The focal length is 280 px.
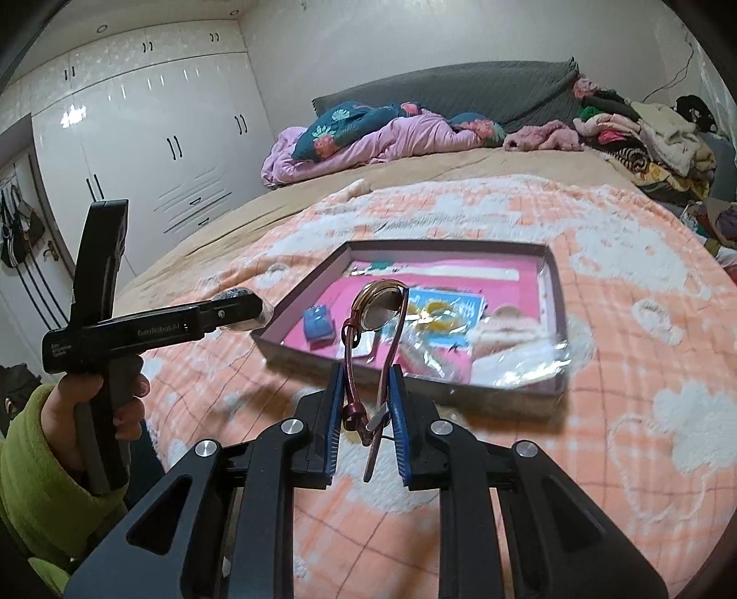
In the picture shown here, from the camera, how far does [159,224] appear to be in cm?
175.1

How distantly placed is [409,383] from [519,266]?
232 millimetres

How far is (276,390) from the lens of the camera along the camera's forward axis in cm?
27.5

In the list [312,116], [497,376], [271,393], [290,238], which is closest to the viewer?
[497,376]

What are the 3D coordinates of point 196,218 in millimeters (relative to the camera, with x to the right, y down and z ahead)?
(-1462, -728, 2052)

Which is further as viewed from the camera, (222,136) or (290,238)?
(222,136)

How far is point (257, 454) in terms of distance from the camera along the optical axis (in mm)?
62

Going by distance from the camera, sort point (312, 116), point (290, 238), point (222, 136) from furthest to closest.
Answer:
point (312, 116) > point (222, 136) > point (290, 238)

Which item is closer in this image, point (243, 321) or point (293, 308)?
point (243, 321)

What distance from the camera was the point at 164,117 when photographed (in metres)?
1.512

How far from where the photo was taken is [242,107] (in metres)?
2.171

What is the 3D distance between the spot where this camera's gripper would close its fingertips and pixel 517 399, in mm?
114

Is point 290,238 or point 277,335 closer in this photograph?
point 277,335

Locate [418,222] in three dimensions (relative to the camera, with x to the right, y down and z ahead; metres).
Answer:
(0.101, -0.156, 0.529)

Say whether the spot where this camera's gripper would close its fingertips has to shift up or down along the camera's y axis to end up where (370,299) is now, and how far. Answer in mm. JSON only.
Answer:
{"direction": "up", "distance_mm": 38}

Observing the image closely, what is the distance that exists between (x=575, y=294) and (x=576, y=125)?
182.8cm

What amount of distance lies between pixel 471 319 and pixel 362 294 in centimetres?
18.1

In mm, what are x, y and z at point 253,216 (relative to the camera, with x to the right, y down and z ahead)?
(-479, -365, 1095)

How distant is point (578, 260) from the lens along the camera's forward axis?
1.026ft

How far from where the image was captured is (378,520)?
0.153m

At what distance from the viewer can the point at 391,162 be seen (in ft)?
4.455

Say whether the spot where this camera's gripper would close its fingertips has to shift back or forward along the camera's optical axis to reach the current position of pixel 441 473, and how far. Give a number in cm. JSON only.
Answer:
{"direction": "back", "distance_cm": 6.7}

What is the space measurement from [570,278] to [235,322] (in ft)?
1.208

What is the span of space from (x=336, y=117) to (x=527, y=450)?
5.780ft

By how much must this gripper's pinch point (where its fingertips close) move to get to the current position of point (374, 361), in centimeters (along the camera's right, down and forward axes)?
(0.7, 2.0, 14.0)

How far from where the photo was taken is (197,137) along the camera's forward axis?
6.072 ft

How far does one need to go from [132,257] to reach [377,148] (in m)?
1.928
